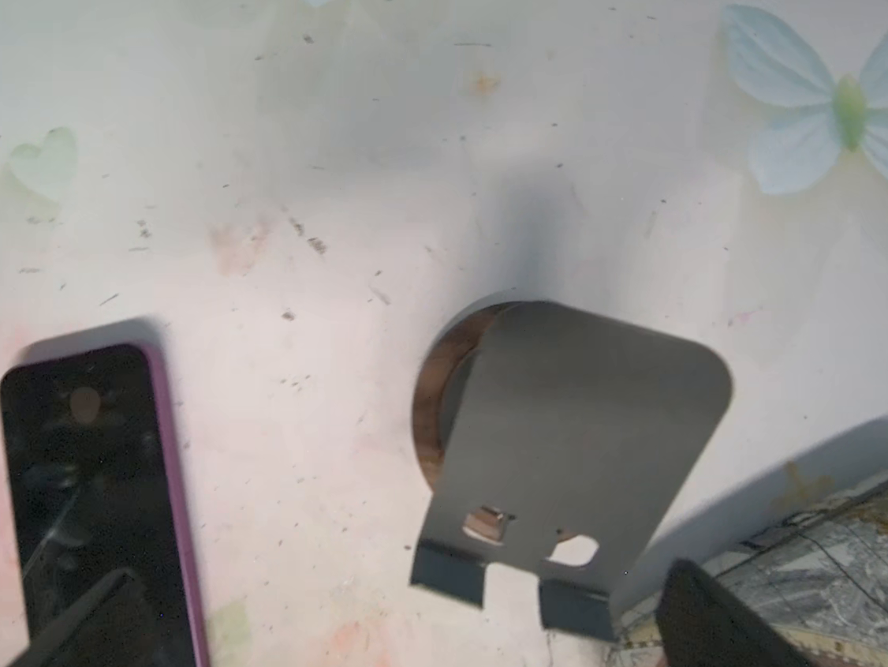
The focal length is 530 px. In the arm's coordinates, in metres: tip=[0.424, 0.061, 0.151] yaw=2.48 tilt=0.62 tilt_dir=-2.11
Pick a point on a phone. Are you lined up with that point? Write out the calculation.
Phone: at (89, 432)
Spot straight below the gripper: (413, 461)
Gap right in the image ~ -0.139 m
Gap up in the image ~ 0.011 m
Image right, in the arm's axes = (cos(yaw), sin(yaw)) = (cos(2.48), sin(2.48)) = (-0.789, 0.614)
Image up, in the arm's axes = (-sin(yaw), cos(yaw)) = (-0.614, -0.789)
Move = gap right * image right + gap up * image up = -0.139 * (-0.789, 0.614) + 0.011 * (-0.614, -0.789) = (0.103, -0.094) m
Goal = tip + move = (0.424, 0.061) + (0.103, -0.094) = (0.527, -0.033) m
Length of the move = sqrt(0.103**2 + (-0.094)**2) = 0.139 m
Lined up (within 0.02 m)? 0.139 >= 0.02, so no
